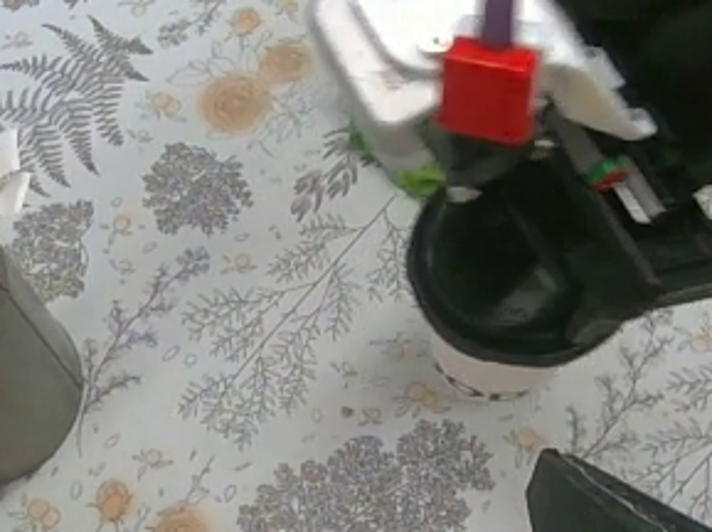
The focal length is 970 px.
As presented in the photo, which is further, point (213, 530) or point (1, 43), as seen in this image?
point (1, 43)

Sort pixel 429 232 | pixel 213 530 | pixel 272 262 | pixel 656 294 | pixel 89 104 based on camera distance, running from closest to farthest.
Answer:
1. pixel 656 294
2. pixel 429 232
3. pixel 213 530
4. pixel 272 262
5. pixel 89 104

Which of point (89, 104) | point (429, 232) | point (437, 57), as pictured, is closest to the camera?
point (437, 57)

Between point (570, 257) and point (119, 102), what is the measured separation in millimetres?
310

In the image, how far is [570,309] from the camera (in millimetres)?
366

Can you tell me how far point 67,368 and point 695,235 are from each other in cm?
31.5

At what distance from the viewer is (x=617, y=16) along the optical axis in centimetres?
26.8

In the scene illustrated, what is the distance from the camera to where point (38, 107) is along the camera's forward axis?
22.25 inches

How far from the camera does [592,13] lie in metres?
0.268

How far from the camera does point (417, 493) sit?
1.577 ft

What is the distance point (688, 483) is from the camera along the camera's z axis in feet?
1.602

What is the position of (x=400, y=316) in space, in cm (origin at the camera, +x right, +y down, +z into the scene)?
(2.3, 2.7, 51.9)

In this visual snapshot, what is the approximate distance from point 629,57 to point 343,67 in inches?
3.61

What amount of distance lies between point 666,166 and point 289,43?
1.206 ft

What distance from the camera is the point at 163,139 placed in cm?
55.9

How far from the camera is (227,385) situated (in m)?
0.500

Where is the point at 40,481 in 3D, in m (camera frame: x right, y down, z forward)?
(-0.161, 0.110, 0.476)

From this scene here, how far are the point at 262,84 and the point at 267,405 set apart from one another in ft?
0.636

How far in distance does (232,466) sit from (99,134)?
212 mm

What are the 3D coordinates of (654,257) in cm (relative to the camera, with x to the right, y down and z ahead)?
(7.6, -0.2, 25.6)

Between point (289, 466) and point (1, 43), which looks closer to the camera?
point (289, 466)

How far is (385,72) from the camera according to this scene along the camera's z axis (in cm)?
21.3

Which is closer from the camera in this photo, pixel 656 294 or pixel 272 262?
pixel 656 294
